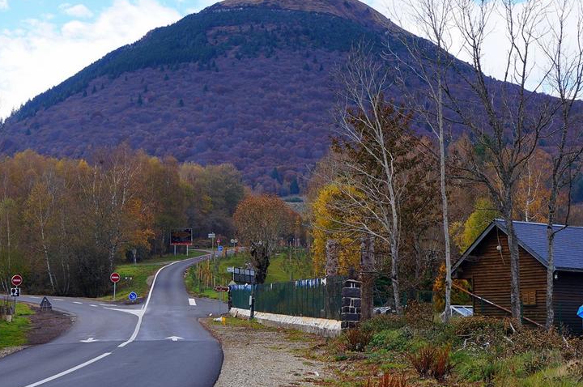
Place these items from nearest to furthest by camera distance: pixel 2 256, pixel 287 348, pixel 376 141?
pixel 287 348 < pixel 376 141 < pixel 2 256

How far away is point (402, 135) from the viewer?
102 ft

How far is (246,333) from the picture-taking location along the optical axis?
30818 mm

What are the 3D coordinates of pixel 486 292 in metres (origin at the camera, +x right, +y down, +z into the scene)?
(9.12, 4.64, 34.32)

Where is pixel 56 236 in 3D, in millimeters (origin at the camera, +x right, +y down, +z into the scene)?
(-23339, 4223, 70891)

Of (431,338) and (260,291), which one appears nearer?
(431,338)

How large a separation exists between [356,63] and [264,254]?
38814 millimetres

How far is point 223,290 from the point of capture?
68.3 meters

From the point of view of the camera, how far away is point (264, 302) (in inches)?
1551

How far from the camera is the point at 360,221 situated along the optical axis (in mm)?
28954

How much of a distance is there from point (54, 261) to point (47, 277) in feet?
12.6

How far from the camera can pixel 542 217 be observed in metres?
51.9

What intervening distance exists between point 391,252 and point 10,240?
57198mm

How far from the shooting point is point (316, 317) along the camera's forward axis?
1179 inches

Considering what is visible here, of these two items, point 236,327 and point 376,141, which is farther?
point 236,327

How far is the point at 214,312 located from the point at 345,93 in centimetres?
2509

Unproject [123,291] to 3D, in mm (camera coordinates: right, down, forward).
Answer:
(-15977, 9279, 68278)

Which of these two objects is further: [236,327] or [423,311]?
[236,327]

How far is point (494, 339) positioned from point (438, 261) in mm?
23644

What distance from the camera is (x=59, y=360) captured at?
1838 centimetres

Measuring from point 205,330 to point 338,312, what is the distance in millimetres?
8224

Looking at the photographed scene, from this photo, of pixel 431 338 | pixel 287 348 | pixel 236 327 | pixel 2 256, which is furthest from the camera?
pixel 2 256

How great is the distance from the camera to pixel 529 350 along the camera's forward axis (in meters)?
14.8
